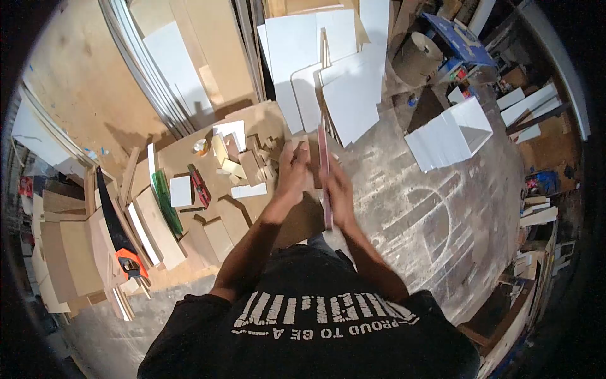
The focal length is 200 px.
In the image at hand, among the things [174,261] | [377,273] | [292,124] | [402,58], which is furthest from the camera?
[402,58]

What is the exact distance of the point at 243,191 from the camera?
0.645 metres

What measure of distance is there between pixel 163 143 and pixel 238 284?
1284 millimetres

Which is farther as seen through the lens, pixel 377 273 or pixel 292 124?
pixel 292 124

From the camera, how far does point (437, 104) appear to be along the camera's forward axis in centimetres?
179.2

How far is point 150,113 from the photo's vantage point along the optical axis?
2.934ft

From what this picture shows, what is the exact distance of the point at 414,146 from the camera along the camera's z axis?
1499 mm

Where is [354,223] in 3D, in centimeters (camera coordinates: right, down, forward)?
(10.9, 7.9, 37.6)

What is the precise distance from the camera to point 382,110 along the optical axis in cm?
162.8

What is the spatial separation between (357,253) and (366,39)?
1485 mm

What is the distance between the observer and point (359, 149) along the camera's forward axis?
1574mm

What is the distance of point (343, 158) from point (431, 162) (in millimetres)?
793

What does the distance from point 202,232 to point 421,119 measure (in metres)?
2.197

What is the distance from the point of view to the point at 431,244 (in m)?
1.505

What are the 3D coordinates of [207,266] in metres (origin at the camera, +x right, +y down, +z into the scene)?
(-0.324, 0.286, 0.574)

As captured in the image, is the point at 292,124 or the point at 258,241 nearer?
the point at 258,241

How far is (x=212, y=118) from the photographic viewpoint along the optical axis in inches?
46.93

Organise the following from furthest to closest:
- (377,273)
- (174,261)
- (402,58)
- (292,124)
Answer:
(402,58), (292,124), (174,261), (377,273)

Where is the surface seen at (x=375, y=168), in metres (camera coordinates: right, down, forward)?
(0.627, -0.130, 1.548)

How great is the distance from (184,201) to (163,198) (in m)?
0.105

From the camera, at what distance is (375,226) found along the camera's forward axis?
1.512m

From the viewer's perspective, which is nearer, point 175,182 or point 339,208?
point 339,208

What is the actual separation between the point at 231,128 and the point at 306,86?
2.472 ft
